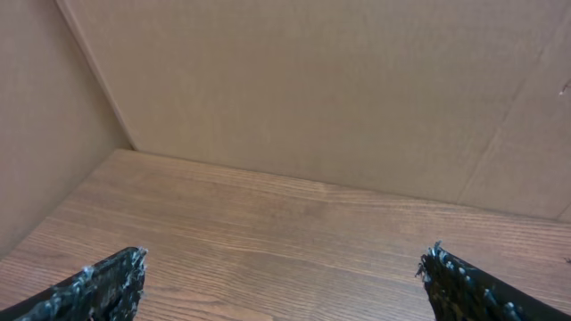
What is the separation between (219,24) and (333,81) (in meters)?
0.18

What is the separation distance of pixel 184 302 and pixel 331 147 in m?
0.33

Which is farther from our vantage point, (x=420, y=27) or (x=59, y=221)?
(x=59, y=221)

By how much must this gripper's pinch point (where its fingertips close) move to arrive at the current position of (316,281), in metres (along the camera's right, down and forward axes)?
(0.044, 0.143, 0.330)

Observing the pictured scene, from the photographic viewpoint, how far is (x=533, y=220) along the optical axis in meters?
0.48

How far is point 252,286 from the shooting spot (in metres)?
0.42

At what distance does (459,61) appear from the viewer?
35.6 centimetres

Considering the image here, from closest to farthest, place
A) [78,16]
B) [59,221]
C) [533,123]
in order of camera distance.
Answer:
[533,123]
[78,16]
[59,221]

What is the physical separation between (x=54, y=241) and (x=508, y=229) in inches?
30.15

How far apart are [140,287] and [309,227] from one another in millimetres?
411

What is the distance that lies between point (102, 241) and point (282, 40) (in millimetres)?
447

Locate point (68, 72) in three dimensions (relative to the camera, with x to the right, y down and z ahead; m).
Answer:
(-0.413, -0.167, 0.542)

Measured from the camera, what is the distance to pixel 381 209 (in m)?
0.51

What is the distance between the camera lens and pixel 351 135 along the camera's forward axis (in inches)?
18.69

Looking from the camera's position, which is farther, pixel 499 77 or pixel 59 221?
pixel 59 221

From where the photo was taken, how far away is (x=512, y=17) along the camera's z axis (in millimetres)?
311

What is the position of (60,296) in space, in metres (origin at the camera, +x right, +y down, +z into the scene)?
(-0.050, 0.030, 0.064)

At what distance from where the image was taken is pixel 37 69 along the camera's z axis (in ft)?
1.61

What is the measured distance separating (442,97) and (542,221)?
0.958ft

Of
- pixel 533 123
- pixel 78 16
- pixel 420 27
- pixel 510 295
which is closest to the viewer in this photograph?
pixel 510 295

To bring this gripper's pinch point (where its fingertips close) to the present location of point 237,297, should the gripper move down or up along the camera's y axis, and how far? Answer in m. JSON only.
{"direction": "down", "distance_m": 0.162}

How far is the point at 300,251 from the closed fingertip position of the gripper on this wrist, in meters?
0.38

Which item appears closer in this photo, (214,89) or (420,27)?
(420,27)

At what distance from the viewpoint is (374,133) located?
45.9 centimetres

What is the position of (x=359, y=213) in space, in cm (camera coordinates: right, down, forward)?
(12.7, 9.2, 50.8)

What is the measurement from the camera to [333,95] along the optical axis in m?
0.44

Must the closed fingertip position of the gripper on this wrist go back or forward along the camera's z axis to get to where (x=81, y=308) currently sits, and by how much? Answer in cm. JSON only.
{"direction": "back", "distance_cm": 2.6}
